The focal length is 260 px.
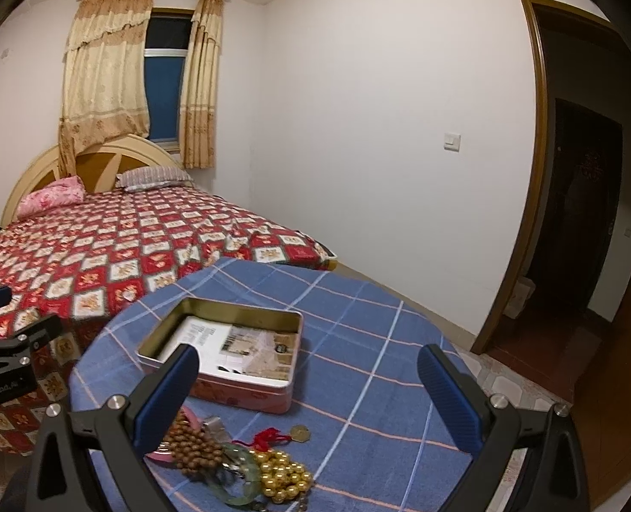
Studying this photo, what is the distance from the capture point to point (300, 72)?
1.807 metres

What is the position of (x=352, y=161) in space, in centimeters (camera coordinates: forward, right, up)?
(166.1, 25.2, 62.9)

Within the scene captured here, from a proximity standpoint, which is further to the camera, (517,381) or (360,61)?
(360,61)

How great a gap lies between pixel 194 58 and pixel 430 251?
2554 mm

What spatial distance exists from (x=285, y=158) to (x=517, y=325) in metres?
2.344

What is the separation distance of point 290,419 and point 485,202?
1290mm

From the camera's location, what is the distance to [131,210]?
1.093m

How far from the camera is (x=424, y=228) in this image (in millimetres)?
1381

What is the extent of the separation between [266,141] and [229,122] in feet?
1.560

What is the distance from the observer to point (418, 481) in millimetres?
175

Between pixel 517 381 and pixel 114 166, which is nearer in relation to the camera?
pixel 517 381

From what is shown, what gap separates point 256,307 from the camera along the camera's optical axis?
0.386 metres

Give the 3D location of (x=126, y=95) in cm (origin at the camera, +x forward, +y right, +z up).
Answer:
(149.1, -158.8, 142.6)

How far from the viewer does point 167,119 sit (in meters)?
1.927

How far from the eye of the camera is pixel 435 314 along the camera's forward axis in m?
1.423

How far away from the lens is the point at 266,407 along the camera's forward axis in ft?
0.846

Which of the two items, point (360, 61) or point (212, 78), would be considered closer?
point (360, 61)
